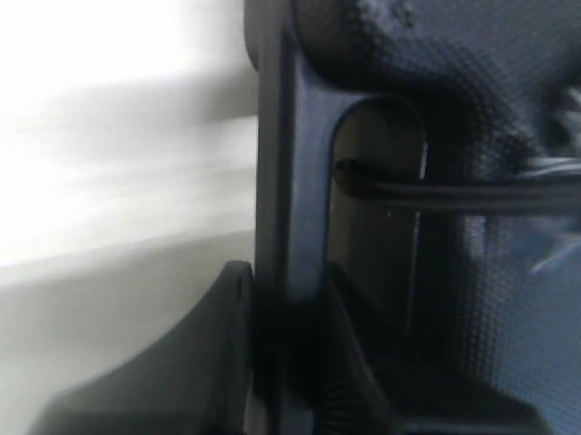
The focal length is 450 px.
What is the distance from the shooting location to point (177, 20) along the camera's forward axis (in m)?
0.15

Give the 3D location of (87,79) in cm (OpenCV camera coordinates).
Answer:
(-6.5, -3.8, 14.6)

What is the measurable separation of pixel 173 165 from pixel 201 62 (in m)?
0.04

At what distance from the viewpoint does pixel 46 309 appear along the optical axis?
0.15 meters

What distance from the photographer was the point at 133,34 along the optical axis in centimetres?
14.8

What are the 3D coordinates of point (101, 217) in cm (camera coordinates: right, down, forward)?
(-6.4, 0.7, 15.2)

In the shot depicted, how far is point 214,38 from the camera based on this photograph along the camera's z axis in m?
0.15

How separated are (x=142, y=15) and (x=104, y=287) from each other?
3.65 inches

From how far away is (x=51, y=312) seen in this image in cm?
15.2

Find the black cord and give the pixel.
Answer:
(454, 194)

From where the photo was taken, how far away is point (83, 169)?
0.15 metres

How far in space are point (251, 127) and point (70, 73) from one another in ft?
0.20

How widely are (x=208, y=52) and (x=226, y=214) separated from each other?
0.06m

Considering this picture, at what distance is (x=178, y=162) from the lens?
15.7cm

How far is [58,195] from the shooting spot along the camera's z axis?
5.82 inches
